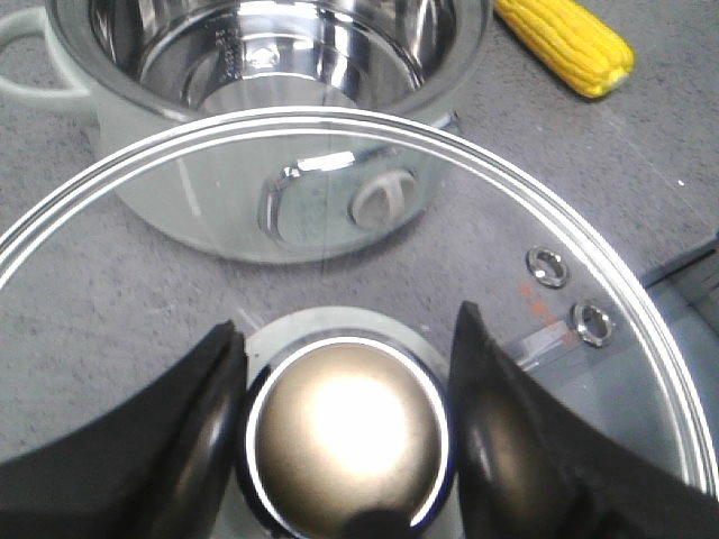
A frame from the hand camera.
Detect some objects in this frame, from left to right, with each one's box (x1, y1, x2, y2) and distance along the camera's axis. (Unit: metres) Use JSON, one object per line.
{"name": "metal cooking pot", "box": [0, 0, 491, 262], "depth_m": 0.278}
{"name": "yellow corn cob", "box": [494, 0, 635, 98], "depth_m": 0.458}

